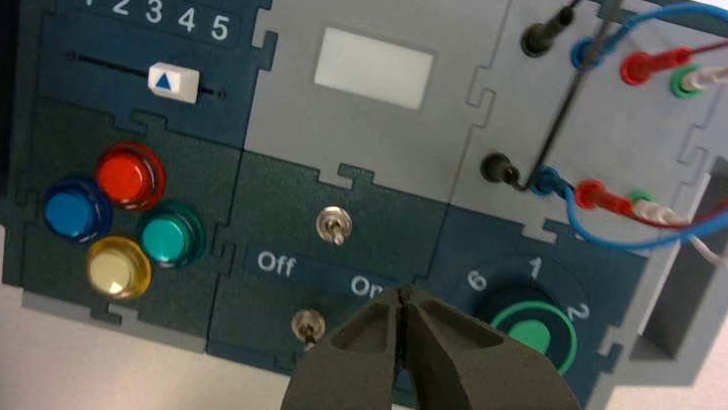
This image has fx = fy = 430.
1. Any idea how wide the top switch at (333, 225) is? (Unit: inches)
roughly 0.7 in
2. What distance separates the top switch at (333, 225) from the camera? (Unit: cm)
roughly 20.3 cm
